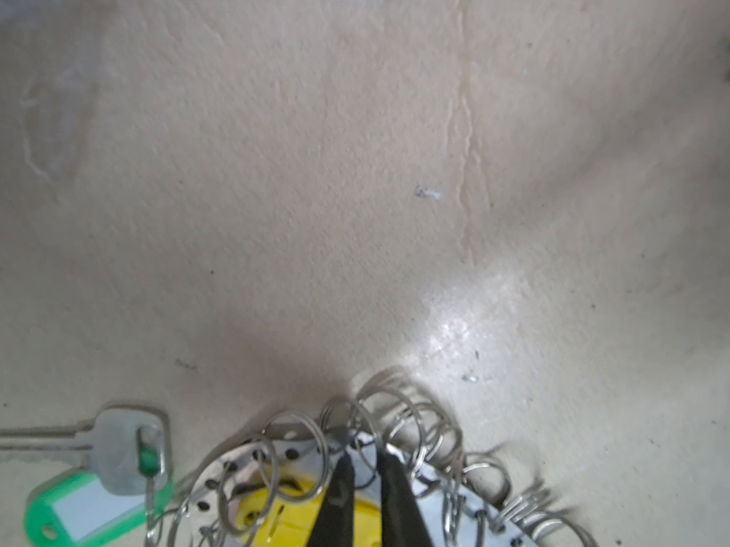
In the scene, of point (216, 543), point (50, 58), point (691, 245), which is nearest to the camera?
point (50, 58)

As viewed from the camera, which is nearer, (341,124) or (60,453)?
(341,124)

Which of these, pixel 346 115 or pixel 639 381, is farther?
pixel 639 381

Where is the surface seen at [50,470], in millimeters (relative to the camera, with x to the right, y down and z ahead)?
(-95, 55, 109)

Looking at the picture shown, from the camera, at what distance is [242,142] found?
3.27 inches

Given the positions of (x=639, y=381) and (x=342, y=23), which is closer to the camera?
(x=342, y=23)

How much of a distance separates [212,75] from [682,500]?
19.2 cm

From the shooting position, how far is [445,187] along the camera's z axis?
0.292ft

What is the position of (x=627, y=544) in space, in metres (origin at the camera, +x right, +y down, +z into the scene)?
(0.096, 0.093, 0.133)

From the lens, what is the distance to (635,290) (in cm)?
10.1

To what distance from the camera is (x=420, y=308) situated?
3.89 inches

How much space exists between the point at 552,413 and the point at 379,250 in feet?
0.245

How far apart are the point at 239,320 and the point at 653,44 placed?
0.390 ft

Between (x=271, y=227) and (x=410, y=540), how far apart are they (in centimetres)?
6.9

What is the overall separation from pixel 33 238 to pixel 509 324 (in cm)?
12.5

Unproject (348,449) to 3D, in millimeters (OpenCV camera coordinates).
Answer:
(-5, 50, 109)

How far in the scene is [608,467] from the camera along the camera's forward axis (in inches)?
4.75

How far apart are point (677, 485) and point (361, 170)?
0.148 m

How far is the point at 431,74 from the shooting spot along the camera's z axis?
8.1cm

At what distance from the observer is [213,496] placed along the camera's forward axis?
0.375 ft

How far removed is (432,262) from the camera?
0.095m

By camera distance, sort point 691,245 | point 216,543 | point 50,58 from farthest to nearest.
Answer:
point 216,543 → point 691,245 → point 50,58

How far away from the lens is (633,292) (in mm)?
101
